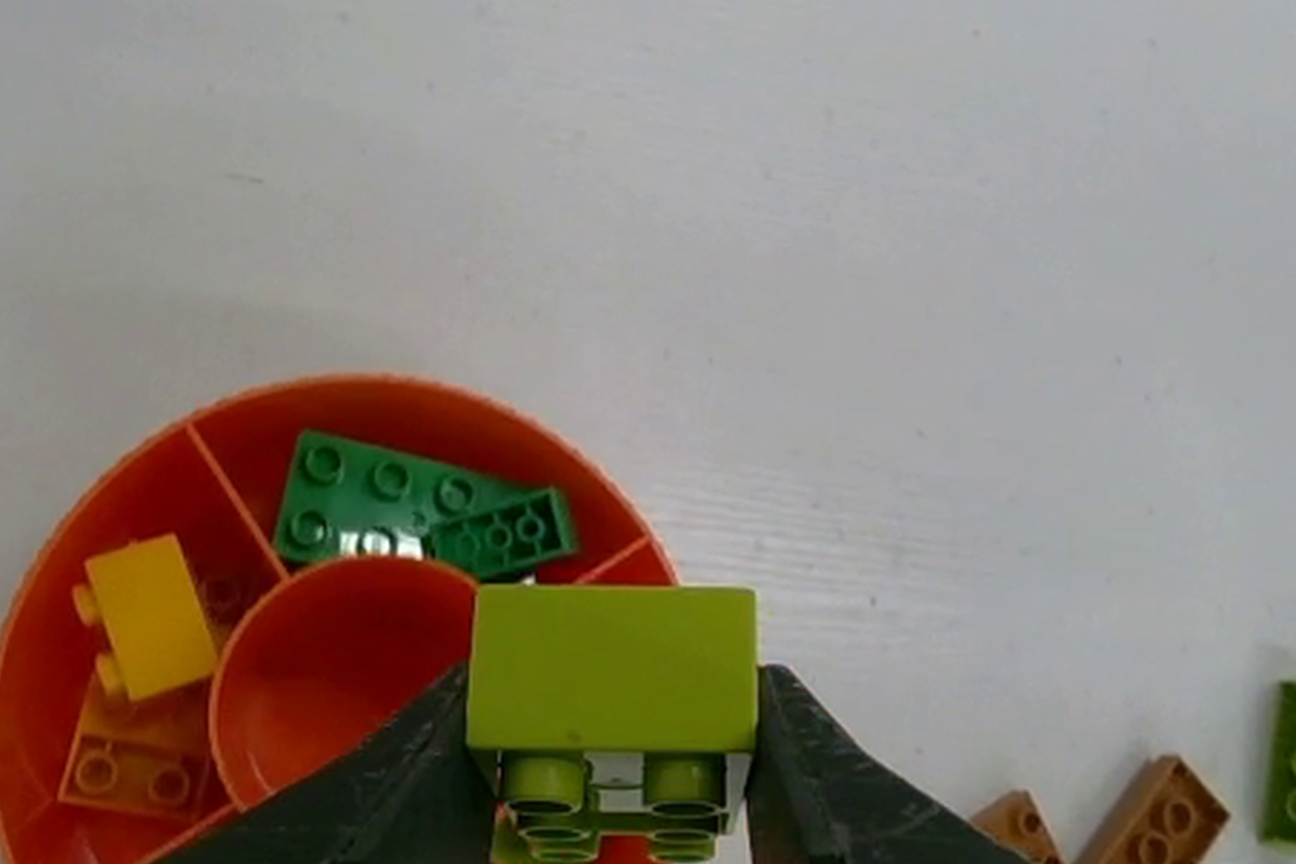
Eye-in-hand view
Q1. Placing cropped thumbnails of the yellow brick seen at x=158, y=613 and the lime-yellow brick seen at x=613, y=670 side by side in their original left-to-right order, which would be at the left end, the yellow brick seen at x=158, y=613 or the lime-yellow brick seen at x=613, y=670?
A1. the yellow brick

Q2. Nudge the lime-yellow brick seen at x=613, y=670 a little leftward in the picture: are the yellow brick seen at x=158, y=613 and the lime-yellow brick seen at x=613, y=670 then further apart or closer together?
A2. closer together

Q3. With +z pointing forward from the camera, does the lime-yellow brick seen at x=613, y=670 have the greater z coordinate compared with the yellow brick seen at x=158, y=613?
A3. no

